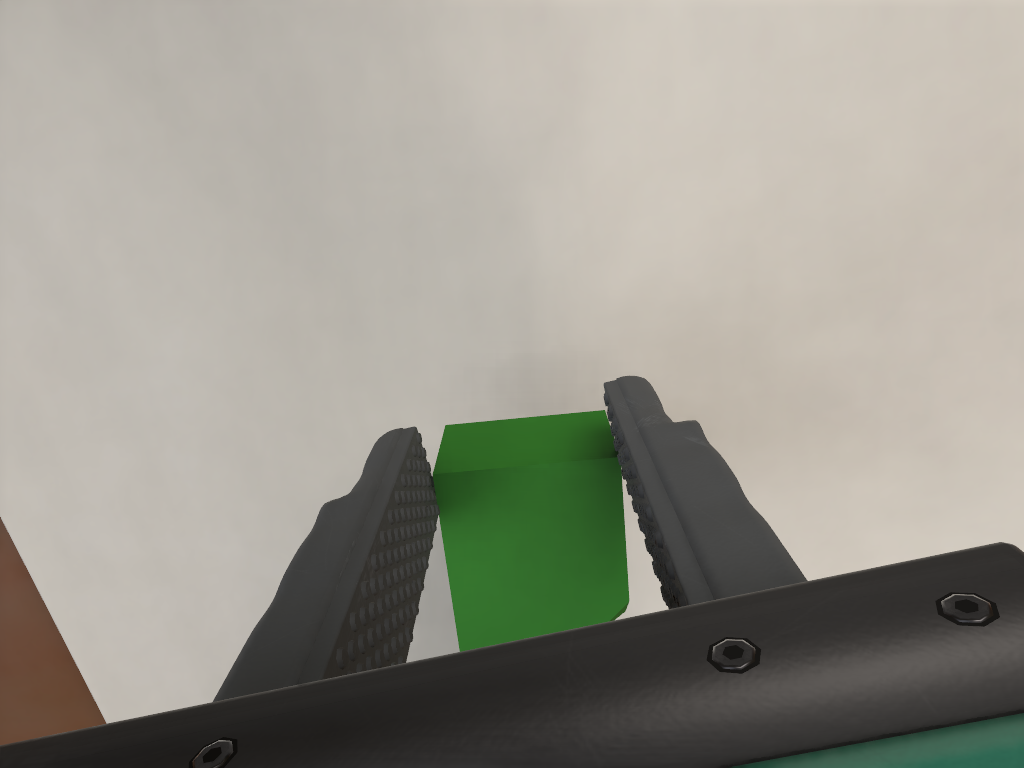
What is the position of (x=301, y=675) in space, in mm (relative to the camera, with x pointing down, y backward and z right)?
(39, -96, -28)

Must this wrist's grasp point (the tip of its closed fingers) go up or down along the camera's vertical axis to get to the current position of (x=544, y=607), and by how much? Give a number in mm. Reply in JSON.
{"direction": "down", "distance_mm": 45}

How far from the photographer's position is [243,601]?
28.6cm

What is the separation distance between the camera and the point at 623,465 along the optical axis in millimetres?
173

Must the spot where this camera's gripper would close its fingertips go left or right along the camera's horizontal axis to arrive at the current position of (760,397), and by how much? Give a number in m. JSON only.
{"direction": "right", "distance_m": 0.088}

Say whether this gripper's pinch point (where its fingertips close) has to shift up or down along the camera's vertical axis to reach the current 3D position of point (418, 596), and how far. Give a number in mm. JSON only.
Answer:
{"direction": "down", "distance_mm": 29}

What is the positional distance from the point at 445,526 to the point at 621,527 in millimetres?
46

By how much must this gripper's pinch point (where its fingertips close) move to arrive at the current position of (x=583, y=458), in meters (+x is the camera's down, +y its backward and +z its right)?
(0.003, 0.005, 0.016)

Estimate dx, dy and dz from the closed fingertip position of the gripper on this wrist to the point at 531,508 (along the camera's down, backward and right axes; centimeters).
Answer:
(1.6, 0.1, 0.3)

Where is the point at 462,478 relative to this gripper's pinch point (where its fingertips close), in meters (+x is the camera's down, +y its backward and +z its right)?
(0.008, 0.004, -0.015)

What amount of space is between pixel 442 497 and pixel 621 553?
0.050 metres

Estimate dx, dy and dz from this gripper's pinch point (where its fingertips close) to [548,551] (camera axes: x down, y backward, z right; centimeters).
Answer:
(2.8, -0.3, 0.8)

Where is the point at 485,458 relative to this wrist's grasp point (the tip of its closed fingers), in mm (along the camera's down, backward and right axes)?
(4, -2, -9)

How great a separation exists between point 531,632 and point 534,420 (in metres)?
0.059

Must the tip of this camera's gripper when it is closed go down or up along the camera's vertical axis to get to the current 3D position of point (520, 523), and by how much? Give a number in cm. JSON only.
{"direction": "down", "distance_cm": 2.0}

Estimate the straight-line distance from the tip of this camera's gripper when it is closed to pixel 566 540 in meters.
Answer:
0.028

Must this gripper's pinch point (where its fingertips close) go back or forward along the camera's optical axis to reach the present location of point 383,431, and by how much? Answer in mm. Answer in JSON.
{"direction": "forward", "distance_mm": 77}

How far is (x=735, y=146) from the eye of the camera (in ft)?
0.756

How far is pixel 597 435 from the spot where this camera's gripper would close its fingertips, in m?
0.023

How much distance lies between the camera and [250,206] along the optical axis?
23.8cm
